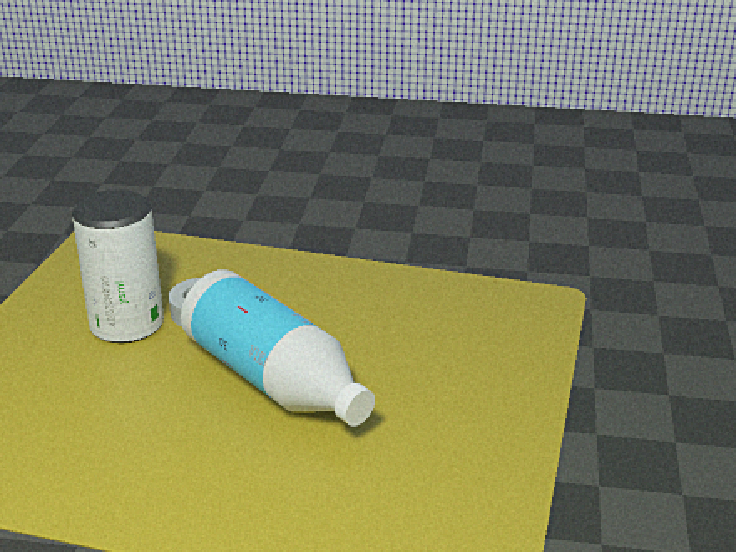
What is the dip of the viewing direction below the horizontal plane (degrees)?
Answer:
32°
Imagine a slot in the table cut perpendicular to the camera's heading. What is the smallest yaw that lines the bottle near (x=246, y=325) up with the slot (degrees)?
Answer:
48°
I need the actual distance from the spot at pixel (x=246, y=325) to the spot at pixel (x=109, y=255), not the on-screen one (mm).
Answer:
135mm
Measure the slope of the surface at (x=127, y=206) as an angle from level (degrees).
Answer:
0°
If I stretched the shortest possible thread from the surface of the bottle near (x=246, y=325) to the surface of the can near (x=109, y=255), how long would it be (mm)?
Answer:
39mm
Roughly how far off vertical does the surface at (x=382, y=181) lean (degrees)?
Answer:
90°
